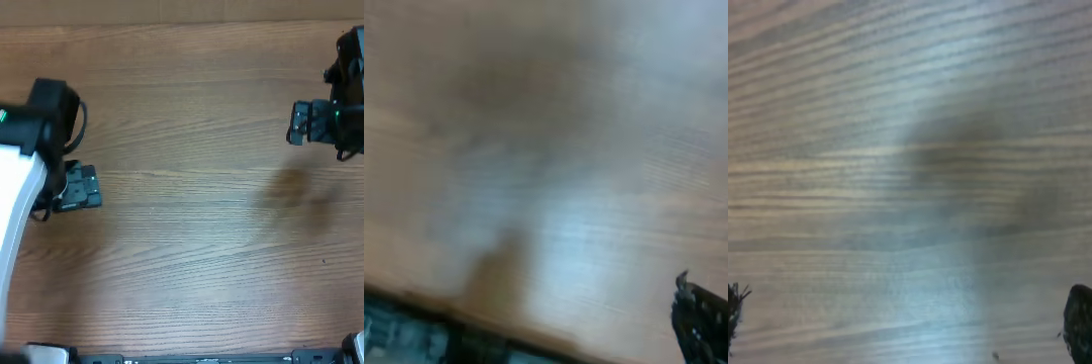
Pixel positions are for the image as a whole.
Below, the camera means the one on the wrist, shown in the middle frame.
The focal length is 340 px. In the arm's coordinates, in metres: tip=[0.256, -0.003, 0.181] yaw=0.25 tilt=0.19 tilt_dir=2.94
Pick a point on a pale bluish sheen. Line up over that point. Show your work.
Pale bluish sheen: at (595, 251)
Where the gripper would land: (552, 136)
Error right in the picture ≈ 0.046 m
Error up in the picture ≈ -0.105 m
Picture right, in the arm's axes = (cos(yaw), sin(yaw)) = (cos(0.25), sin(0.25)) = (0.969, 0.247)
Picture up, in the arm's axes = (-sin(yaw), cos(yaw)) = (-0.247, 0.969)
Move = error right * picture right + error up * picture up = 0.046 * (0.969, 0.247) + (-0.105) * (-0.247, 0.969) = (0.071, -0.090) m
Target = tip + move = (0.256, -0.003) + (0.071, -0.090) = (0.327, -0.093) m
Distance to move = sqrt(0.071^2 + (-0.090)^2) = 0.115 m
Lined up before the move (within 0.02 m)? 0.115 >= 0.02, so no
